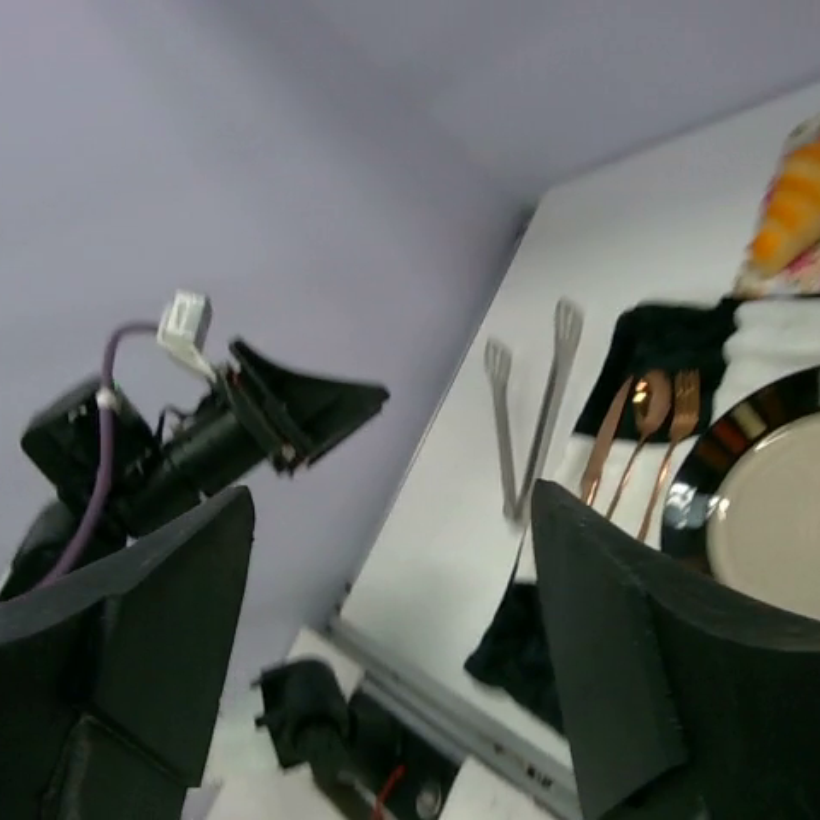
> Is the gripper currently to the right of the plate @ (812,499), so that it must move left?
nope
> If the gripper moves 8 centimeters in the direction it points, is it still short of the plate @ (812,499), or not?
yep
